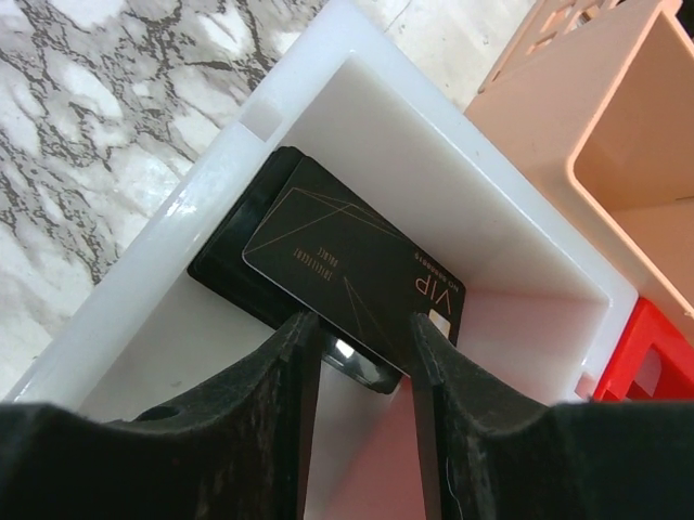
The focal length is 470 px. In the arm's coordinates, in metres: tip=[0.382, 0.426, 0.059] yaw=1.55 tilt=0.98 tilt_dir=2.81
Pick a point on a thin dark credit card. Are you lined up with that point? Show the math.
Thin dark credit card: pixel (324, 248)
Spot straight below the gripper: (335, 317)
Offset right in the image ≈ -0.005 m
Offset up in the image ≈ 0.025 m
Image right, in the arm's axes = (cos(yaw), sin(yaw)) = (cos(1.55), sin(1.55)) = (0.021, 1.000)
Image up, in the arm's axes = (-sin(yaw), cos(yaw)) = (-1.000, 0.021)
Move = offset right * image right + offset up * image up = -0.005 * (0.021, 1.000) + 0.025 * (-1.000, 0.021) = (-0.025, -0.004) m
Goal = tip + move = (0.382, 0.426) + (-0.025, -0.004) = (0.357, 0.422) m
Distance to move = sqrt((-0.025)^2 + (-0.004)^2) = 0.025 m
Lined up (within 0.02 m)? 0.025 >= 0.02, so no
